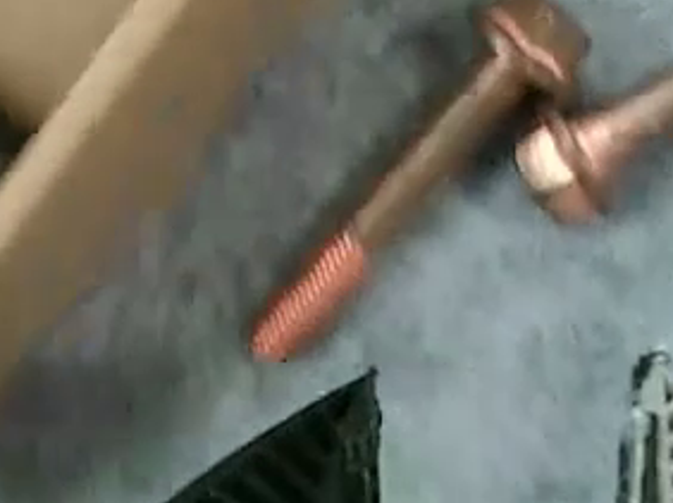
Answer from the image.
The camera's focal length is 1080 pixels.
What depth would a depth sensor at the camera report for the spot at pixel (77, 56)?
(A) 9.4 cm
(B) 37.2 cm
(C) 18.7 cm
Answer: C
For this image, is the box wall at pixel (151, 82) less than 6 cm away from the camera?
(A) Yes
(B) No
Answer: B
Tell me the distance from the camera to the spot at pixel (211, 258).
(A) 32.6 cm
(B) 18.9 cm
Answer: B
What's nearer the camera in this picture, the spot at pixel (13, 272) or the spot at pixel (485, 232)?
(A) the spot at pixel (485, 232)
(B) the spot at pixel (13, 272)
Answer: B
